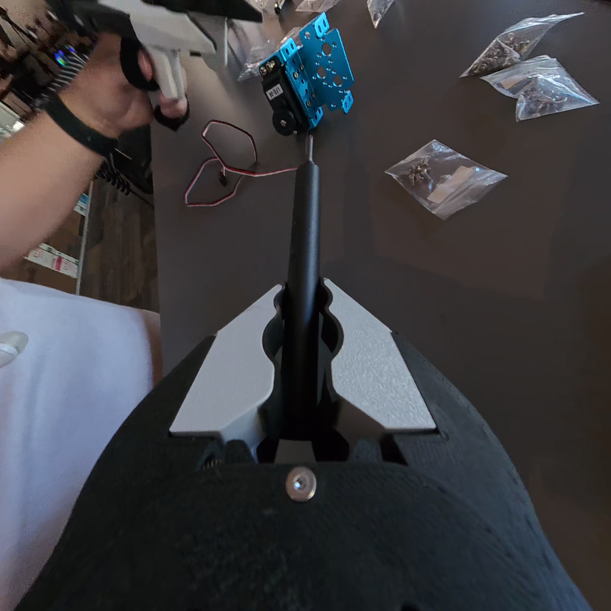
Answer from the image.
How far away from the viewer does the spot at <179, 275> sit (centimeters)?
approximately 23.5 centimeters

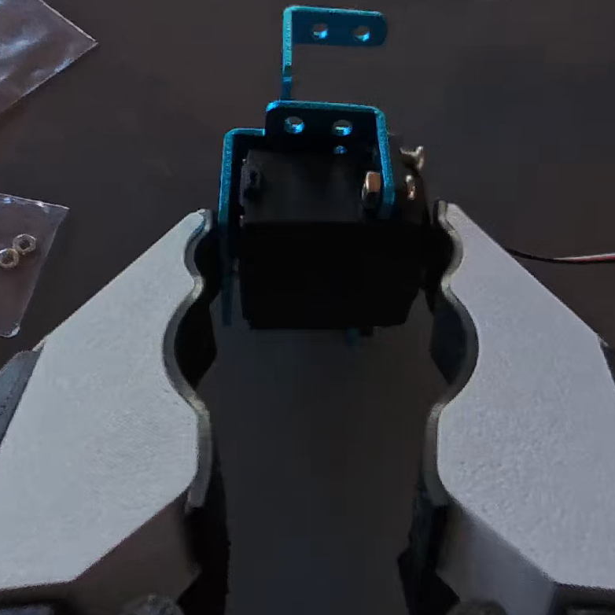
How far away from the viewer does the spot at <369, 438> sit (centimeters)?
approximately 16.6 centimeters

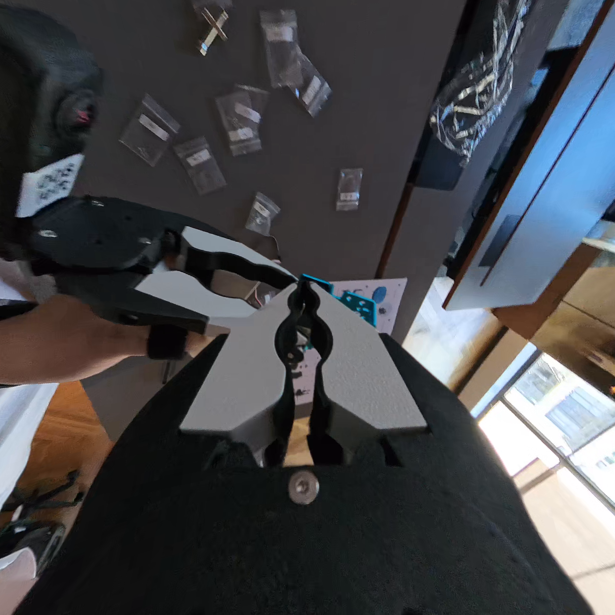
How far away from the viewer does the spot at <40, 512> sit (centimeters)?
approximately 210.2 centimeters

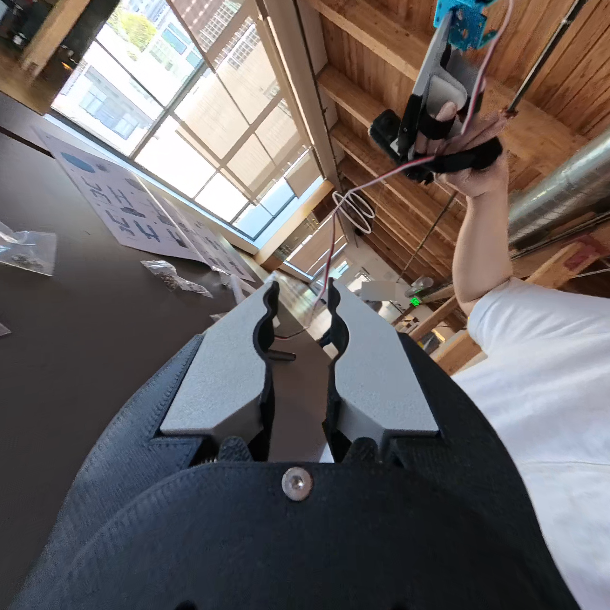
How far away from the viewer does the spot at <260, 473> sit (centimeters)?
approximately 5.2 centimeters

